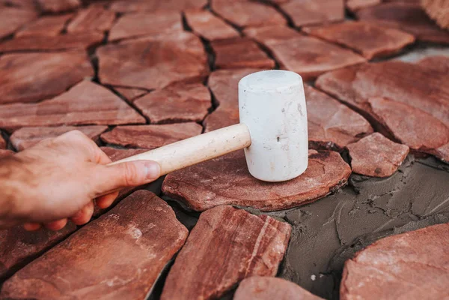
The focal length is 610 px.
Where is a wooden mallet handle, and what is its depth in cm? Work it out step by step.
Location: (197, 149)
Edge pixels: (110, 164), (249, 134)
Size in the image = sqrt((249 - 110)**2 + (164 - 134)**2) = 142 px
Real size ~ 14.2 cm
Depth = focal length * real size / size in the image = 610 * 14.2 / 142 = 61.0 cm
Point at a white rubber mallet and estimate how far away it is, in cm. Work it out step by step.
Location: (253, 133)
Edge pixels: (114, 163), (305, 111)
Size in the image = sqrt((305 - 114)**2 + (163 - 111)**2) = 198 px
Real size ~ 20.1 cm
Depth = focal length * real size / size in the image = 610 * 20.1 / 198 = 61.9 cm
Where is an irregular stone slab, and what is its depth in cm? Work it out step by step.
Location: (252, 190)
Edge pixels: (162, 188), (348, 176)
Size in the image = sqrt((348 - 162)**2 + (188 - 176)**2) = 186 px
Real size ~ 20.1 cm
Depth = focal length * real size / size in the image = 610 * 20.1 / 186 = 65.9 cm
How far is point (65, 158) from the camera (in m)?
0.564
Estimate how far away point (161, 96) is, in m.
0.844
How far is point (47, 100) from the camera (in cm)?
84.6
